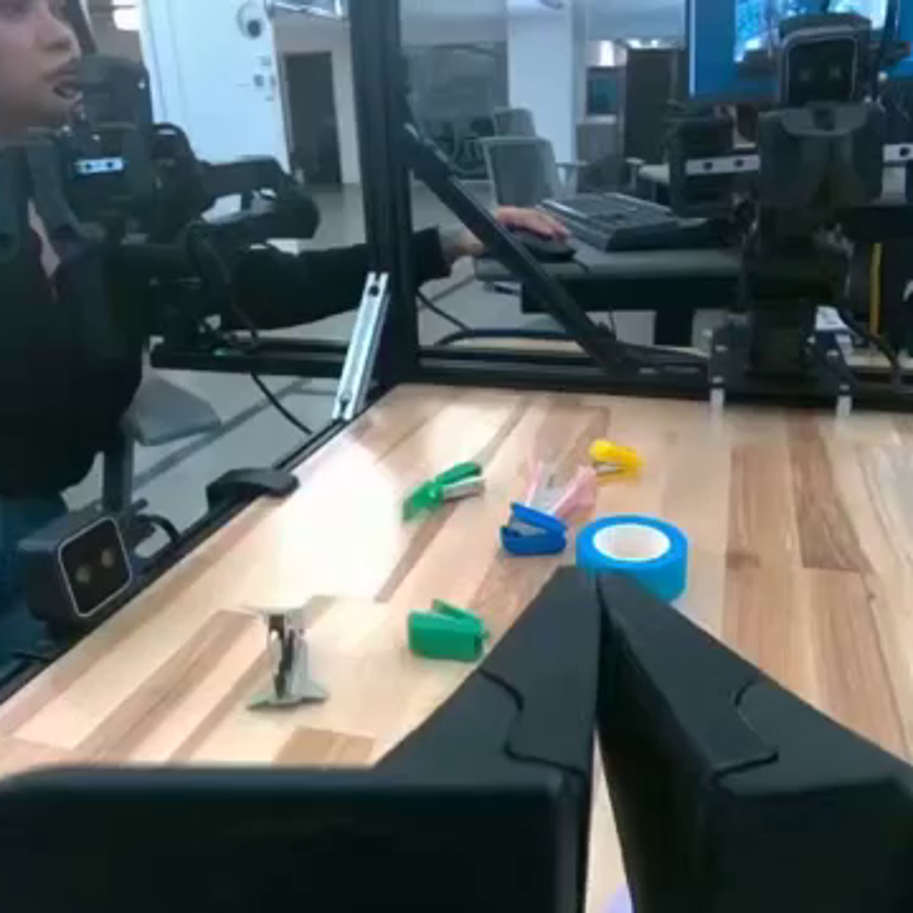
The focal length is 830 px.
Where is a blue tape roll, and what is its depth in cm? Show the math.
Location: (635, 546)
Edges: (583, 530), (685, 568)
Size in the image = sqrt((685 - 583)^2 + (568 - 530)^2) = 109 px
Physical size: about 6.1 cm
Distance = focal length * physical size / size in the image = 830 * 6.1 / 109 = 46.4 cm
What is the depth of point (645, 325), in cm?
111.2
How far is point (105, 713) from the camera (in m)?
0.37
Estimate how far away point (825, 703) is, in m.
0.37
